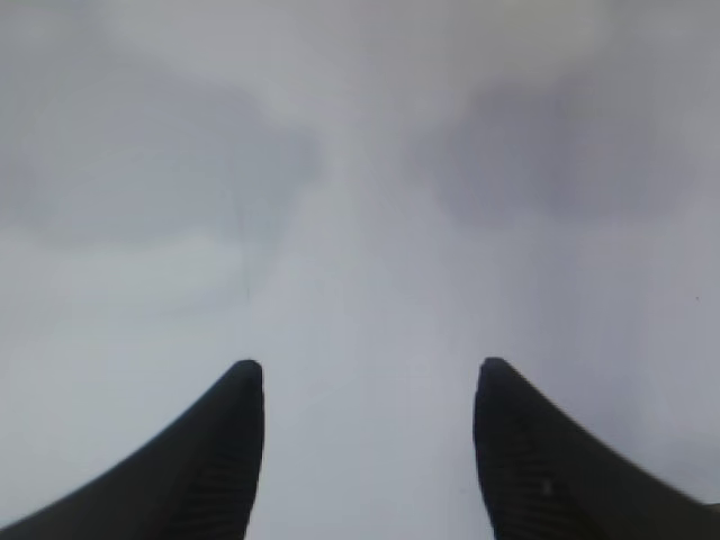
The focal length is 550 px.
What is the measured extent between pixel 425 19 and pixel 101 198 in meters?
0.152

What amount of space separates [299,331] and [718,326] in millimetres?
193

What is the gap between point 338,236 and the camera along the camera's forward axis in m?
0.239

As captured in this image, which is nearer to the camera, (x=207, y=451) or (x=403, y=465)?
(x=207, y=451)

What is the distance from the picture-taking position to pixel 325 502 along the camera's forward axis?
25.0cm

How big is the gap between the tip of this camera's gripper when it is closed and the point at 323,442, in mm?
139

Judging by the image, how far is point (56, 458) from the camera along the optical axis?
0.237m

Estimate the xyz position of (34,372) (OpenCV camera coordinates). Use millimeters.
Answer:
(-136, 50, 233)

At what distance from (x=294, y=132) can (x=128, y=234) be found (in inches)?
3.17

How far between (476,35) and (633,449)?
20.2 cm

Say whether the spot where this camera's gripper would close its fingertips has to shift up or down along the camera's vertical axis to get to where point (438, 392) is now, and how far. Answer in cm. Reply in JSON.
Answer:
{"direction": "down", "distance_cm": 3.2}

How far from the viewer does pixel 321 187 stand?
236mm

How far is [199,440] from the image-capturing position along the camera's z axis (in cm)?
8.4

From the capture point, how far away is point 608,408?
0.847ft

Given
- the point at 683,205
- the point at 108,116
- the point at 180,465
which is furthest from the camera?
the point at 683,205

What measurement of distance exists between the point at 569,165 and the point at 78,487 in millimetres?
254

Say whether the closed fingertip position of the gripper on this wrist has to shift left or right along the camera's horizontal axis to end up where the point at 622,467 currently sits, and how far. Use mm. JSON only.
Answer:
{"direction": "right", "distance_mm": 35}

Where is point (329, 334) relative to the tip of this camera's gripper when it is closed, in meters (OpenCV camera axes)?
(-0.016, 0.005, 0.123)

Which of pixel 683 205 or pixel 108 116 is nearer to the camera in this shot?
pixel 108 116

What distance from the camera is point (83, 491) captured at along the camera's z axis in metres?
0.072

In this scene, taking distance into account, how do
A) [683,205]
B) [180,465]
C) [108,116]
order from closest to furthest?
1. [180,465]
2. [108,116]
3. [683,205]

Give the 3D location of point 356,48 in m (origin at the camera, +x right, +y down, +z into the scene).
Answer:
(-0.002, -0.084, 0.230)

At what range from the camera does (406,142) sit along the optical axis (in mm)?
237

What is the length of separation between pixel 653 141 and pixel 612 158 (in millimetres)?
20

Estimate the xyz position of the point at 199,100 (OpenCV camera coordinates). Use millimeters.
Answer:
(-65, -62, 227)

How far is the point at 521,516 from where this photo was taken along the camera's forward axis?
0.304 ft

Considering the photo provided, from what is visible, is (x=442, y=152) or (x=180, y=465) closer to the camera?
(x=180, y=465)
